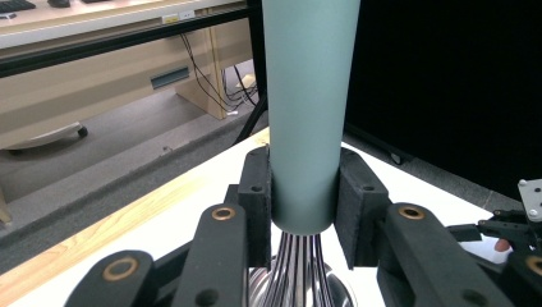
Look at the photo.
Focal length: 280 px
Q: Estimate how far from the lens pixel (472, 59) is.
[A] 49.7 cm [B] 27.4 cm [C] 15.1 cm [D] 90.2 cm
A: [D] 90.2 cm
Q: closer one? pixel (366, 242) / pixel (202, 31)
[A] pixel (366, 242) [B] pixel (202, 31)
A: [A] pixel (366, 242)
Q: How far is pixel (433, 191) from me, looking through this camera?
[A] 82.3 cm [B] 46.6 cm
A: [B] 46.6 cm
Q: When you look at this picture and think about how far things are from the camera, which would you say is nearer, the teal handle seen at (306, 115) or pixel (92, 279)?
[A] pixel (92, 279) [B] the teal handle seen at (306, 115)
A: [A] pixel (92, 279)
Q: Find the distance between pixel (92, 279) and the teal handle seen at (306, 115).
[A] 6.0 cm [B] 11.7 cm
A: [A] 6.0 cm
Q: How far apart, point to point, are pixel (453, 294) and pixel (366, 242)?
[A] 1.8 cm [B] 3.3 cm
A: [B] 3.3 cm
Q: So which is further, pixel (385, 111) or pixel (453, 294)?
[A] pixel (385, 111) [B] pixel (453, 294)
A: [A] pixel (385, 111)
